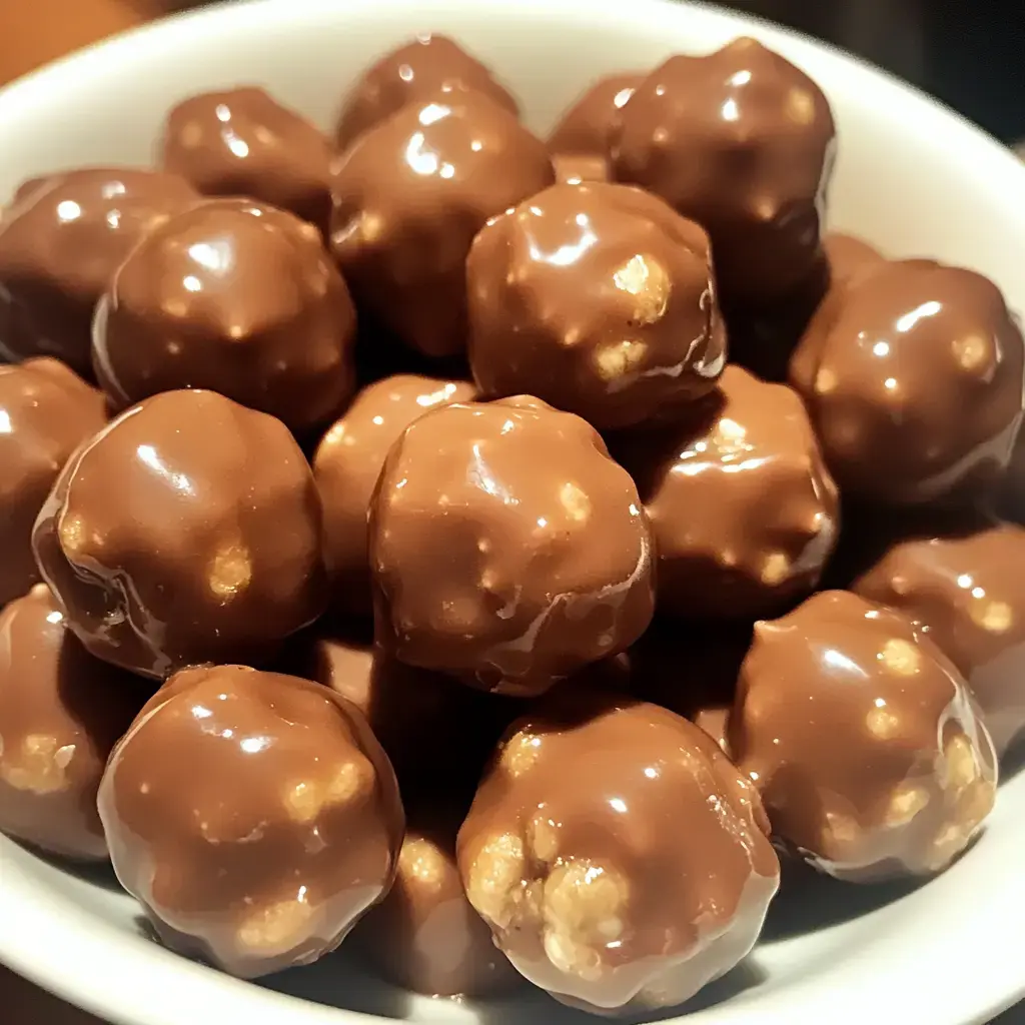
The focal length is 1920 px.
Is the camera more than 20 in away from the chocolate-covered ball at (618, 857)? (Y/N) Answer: N
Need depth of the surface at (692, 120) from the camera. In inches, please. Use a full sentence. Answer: The photo places the surface at (692, 120) at a depth of 8.5 in.
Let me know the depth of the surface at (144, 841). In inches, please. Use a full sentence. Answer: In this image, the depth of the surface at (144, 841) is roughly 7.1 in.
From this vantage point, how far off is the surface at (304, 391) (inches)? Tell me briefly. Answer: The depth at the surface at (304, 391) is 8.4 in.
